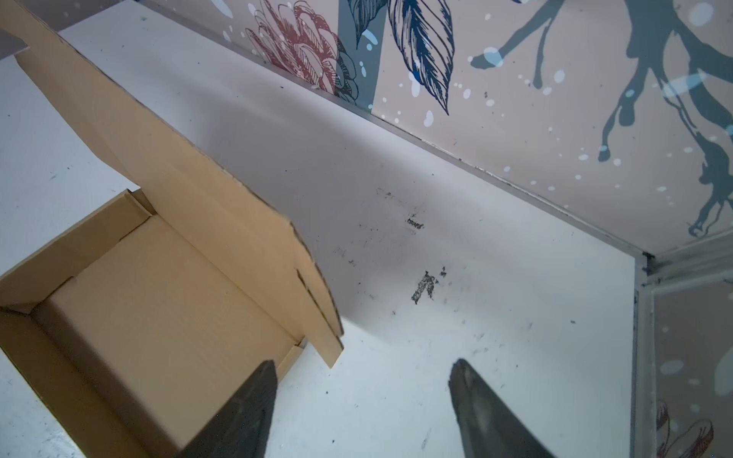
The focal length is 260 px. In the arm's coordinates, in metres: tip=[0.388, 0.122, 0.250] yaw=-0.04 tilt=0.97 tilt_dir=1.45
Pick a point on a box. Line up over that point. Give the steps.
Box: at (179, 290)
Spot straight below the gripper: (339, 376)
Error right in the picture ≈ -0.207 m
Error up in the picture ≈ 0.086 m
Picture right, in the arm's axes = (cos(yaw), sin(yaw)) = (cos(-0.04), sin(-0.04)) = (0.999, -0.040)
Picture up, in the arm's axes = (-sin(yaw), cos(yaw)) = (0.040, 0.999)
Move = error right × picture right + error up × picture up = -0.207 × (0.999, -0.040) + 0.086 × (0.040, 0.999) = (-0.203, 0.094) m
Target = tip + move = (0.388, 0.122) + (-0.203, 0.094) = (0.185, 0.216) m
Length of the move = √((-0.203)² + 0.094²) = 0.224 m
Lined up before the move (within 0.02 m)? 0.224 ≥ 0.02, so no
